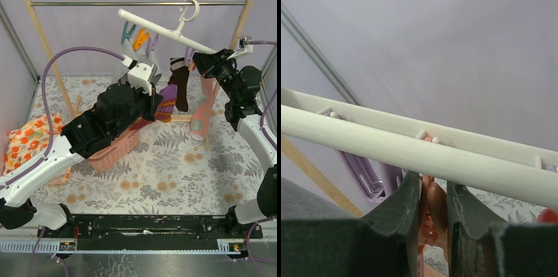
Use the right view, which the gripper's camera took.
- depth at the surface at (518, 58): 43.0 centimeters
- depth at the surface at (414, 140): 11.1 centimeters
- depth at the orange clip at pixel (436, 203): 11.2 centimeters
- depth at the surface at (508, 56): 44.0 centimeters
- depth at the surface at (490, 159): 10.1 centimeters
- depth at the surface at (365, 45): 65.4 centimeters
